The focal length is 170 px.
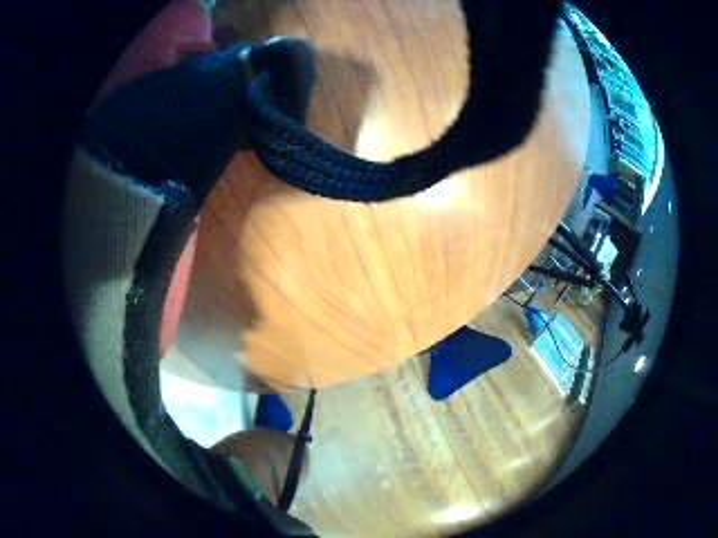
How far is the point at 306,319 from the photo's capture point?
3.05 inches

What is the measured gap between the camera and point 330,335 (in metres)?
0.09

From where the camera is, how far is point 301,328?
8.0cm
